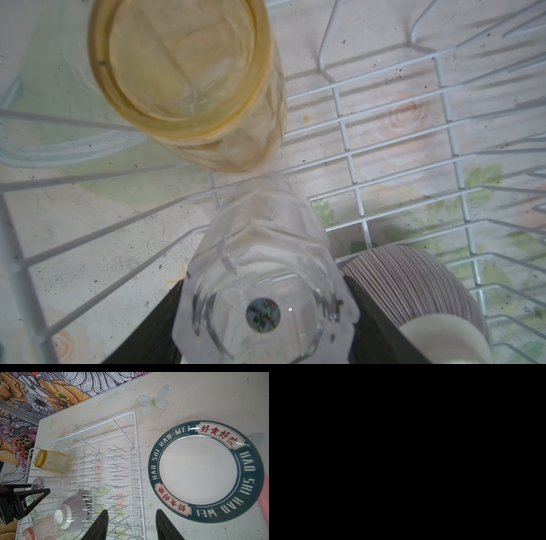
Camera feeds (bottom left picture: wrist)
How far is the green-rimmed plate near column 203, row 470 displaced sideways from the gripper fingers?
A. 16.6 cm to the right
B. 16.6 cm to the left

A

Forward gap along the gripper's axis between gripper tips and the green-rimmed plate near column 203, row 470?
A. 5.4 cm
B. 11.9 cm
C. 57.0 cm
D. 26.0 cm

B

